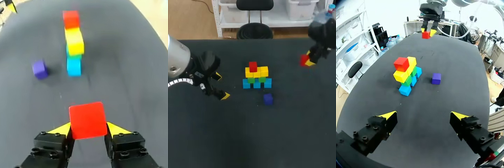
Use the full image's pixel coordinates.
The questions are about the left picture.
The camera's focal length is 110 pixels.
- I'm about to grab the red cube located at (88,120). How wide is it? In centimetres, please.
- 3.2 cm
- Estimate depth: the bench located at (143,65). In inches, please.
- 11.5 in
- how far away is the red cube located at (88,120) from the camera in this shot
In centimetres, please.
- 9.8 cm
